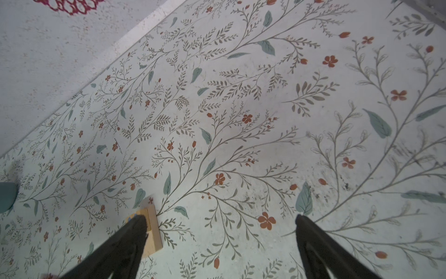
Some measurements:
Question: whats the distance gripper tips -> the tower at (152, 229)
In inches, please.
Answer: Estimated at 7.1in.

